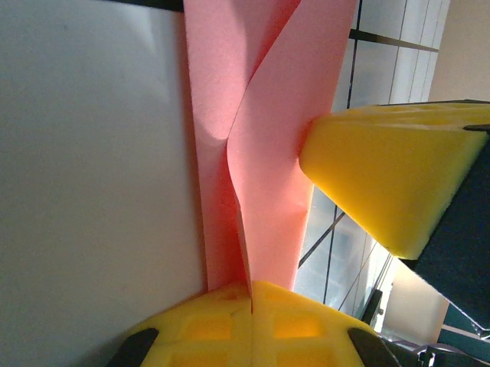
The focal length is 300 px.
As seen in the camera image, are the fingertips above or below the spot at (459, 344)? Above
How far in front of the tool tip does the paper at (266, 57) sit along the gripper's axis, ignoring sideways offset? 0.013 m
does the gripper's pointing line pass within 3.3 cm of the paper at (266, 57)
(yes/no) No
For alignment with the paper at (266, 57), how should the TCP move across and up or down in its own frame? 0.004 m to the right, 0.067 m up
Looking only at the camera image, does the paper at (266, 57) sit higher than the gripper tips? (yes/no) Yes
